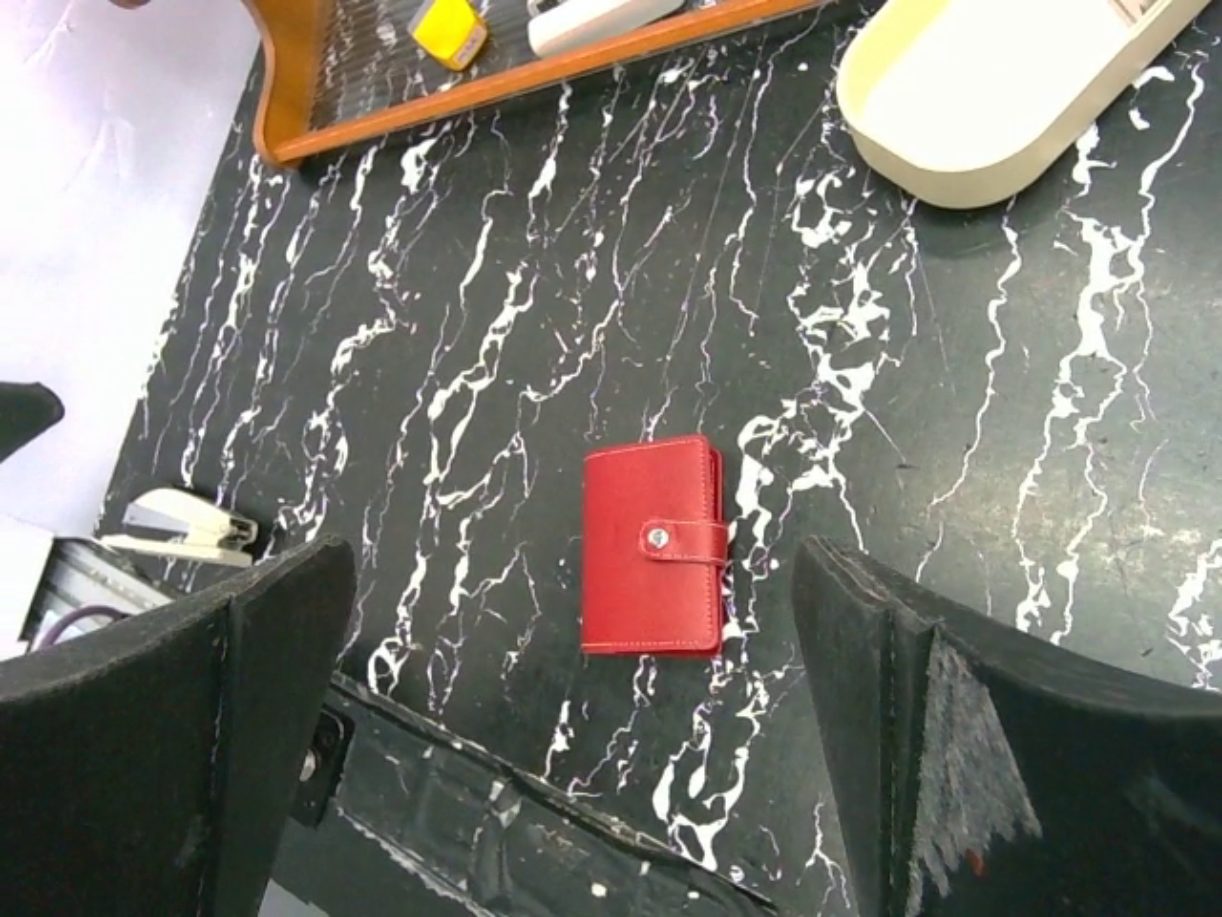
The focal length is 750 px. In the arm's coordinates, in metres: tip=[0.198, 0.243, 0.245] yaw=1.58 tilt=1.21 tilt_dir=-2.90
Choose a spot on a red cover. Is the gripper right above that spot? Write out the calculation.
Red cover: at (652, 516)
Where the gripper would land: (845, 616)
Offset right in the picture ≈ -0.087 m
Offset up in the picture ≈ 0.051 m
Picture right, in the arm's axes = (cos(yaw), sin(yaw)) = (cos(1.58), sin(1.58)) = (-0.009, 1.000)
Picture up, in the arm's axes = (-sin(yaw), cos(yaw)) = (-1.000, -0.009)
Move = offset right × picture right + offset up × picture up = -0.087 × (-0.009, 1.000) + 0.051 × (-1.000, -0.009) = (-0.050, -0.087) m
New position = tip + move = (0.198, 0.243) + (-0.050, -0.087) = (0.148, 0.156) m
Distance to move = √((-0.050)² + (-0.087)²) = 0.100 m
Lined up (within 0.02 m)? 0.100 ≥ 0.02, so no
